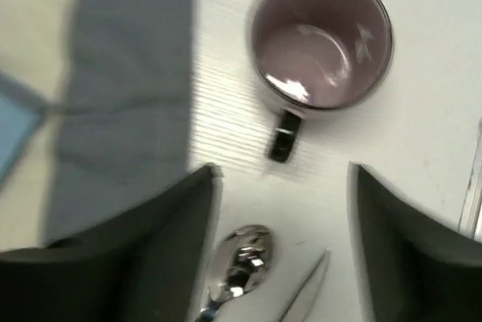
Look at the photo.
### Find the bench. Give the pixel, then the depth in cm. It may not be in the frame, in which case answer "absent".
absent

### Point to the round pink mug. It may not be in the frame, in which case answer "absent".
[320, 44]

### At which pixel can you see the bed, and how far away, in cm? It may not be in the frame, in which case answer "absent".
absent

